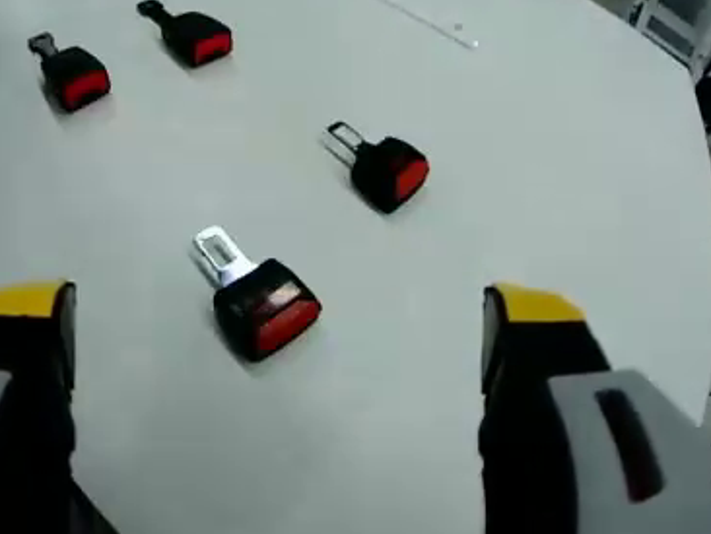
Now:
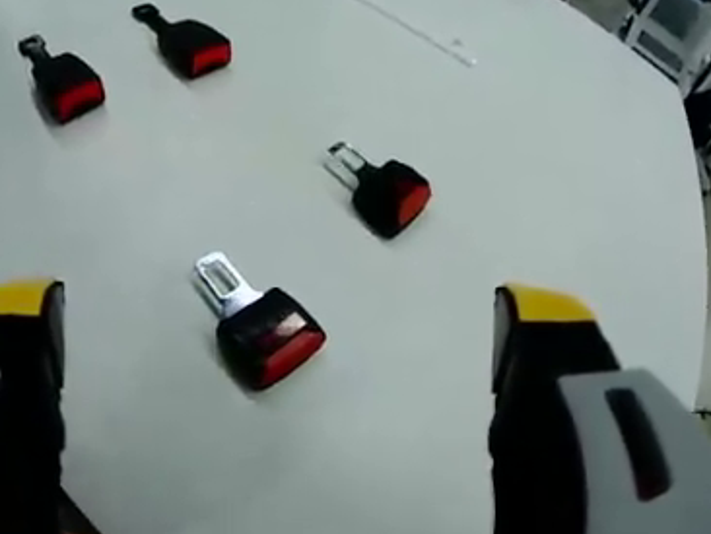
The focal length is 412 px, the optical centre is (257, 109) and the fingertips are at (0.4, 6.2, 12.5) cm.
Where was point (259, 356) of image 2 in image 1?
[253, 326]
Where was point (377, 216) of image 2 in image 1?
[375, 192]
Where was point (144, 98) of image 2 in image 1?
[149, 86]
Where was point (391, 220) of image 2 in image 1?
[389, 195]
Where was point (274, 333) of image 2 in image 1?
[269, 301]
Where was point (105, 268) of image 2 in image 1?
[112, 248]
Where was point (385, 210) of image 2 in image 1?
[383, 186]
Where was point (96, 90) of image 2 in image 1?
[102, 80]
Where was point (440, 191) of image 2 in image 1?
[434, 166]
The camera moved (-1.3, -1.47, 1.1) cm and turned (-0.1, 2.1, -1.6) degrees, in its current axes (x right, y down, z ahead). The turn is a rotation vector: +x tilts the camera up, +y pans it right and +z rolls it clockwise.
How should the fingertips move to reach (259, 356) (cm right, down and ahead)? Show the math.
Same point in image 1: (253, 326)
Lens distortion: too large to triangulate
Depth ≈ 18.7 cm
Right of the camera ≈ 0.1 cm
Down from the camera ≈ 12.9 cm
Offset = (right, down, depth) - fingertips = (0.1, 12.9, 18.7) - (0.4, 6.2, 12.5) = (-0.3, 6.7, 6.2) cm
If I closed now, would that point be between the fingertips? no
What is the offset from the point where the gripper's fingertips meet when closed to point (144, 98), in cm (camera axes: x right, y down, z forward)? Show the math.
Same point in image 1: (149, 86)
Lens distortion: small
With the camera's turn undone = (149, 86) rotated by (0.1, -2.1, 1.6) degrees = (133, 82)
Parallax in y = 82 - 98 = -16 px
Pixels from centre = 82 - 109 = -27 px
Depth = (focal length · move down - pixels from centre · move ahead) / parallax = (412 · (-1.47) - (-27) · 1.1) / (-16) = (-605.64 - (-29.7)) / (-16) = -575.94 / (-16) = 36.0 cm
Right of the camera ≈ -10.1 cm
Down from the camera ≈ -1.0 cm
Offset = (right, down, depth) - fingertips = (-10.1, -1.0, 36.0) - (0.4, 6.2, 12.5) = (-10.5, -7.2, 23.5) cm
If I closed now, would that point be between the fingertips? no
